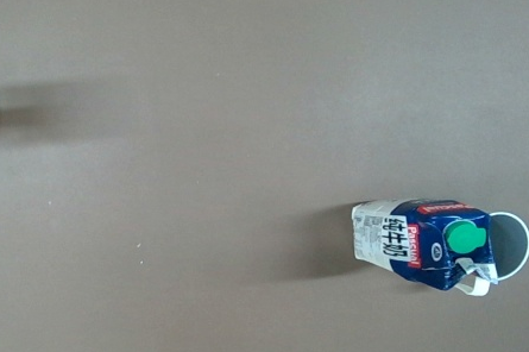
[request] Would you say the green cap at column 464, row 237 is wider than 1.7 inches?
[reply] No
[request] From this vantage point, how far off is the green cap at column 464, row 237 in inches?
[reply] 17.3 inches
